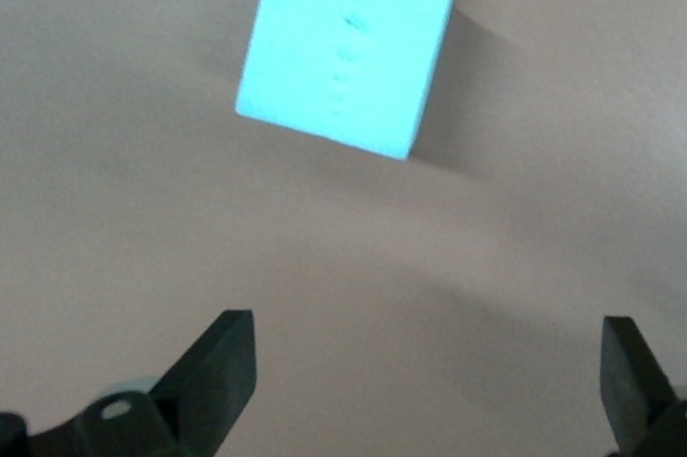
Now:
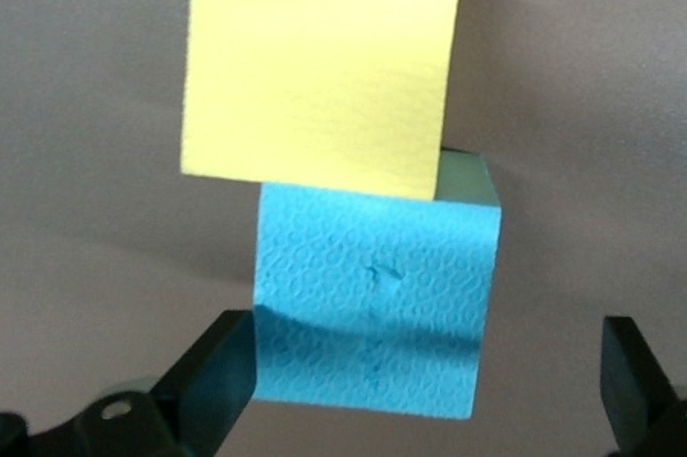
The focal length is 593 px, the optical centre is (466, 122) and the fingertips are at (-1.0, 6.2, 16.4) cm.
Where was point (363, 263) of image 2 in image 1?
[342, 15]
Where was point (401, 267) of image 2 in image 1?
[370, 22]
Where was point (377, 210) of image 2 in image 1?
out of view
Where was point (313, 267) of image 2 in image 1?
[303, 12]
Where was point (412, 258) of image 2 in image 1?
[379, 16]
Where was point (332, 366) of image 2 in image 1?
[305, 94]
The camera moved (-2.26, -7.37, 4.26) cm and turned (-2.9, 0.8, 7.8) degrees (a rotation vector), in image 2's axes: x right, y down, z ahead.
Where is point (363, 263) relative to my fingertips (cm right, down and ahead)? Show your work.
In image 1: (342, 15)
Lens distortion: small
Corrected for the turn = (342, 15) rotated by (2.9, -0.8, -7.8) degrees = (316, 2)
Shift in y = 2 - 263 = -261 px
Pixels from centre = 2 - 122 = -120 px
Depth = (focal length · move down - pixels from centre · move ahead) / shift = (593 · (-7.37) - (-120) · 4.26) / (-261) = (-4370.41 - (-511.2)) / (-261) = -3859.21 / (-261) = 14.8 cm
Right of the camera = (x - centre x) · depth / focal length = (363 - 466) · 14.8 / 593 = -2.6 cm
Down from the camera = (y - centre y) · depth / focal length = (263 - 122) · 14.8 / 593 = 3.5 cm
Offset = (right, down, depth) - fingertips = (-2.6, 3.5, 14.8) - (-1.0, 6.2, 16.4) = (-1.6, -2.7, -1.6) cm
Would closing now pinch that exact spot? no
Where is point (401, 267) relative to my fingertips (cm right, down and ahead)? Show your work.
In image 1: (370, 22)
Lens distortion: small
Corrected for the turn = (370, 22) rotated by (2.9, -0.8, -7.8) degrees = (346, 5)
Shift in y = 5 - 267 = -262 px
Pixels from centre = 5 - 122 = -117 px
Depth = (focal length · move down - pixels from centre · move ahead) / shift = (593 · (-7.37) - (-117) · 4.26) / (-262) = (-4370.41 - (-498.42)) / (-262) = -3871.99 / (-262) = 14.8 cm
Right of the camera = (x - centre x) · depth / focal length = (401 - 466) · 14.8 / 593 = -1.6 cm
Down from the camera = (y - centre y) · depth / focal length = (267 - 122) · 14.8 / 593 = 3.6 cm
Offset = (right, down, depth) - fingertips = (-1.6, 3.6, 14.8) - (-1.0, 6.2, 16.4) = (-0.6, -2.6, -1.6) cm
Would closing now pinch that exact spot? no
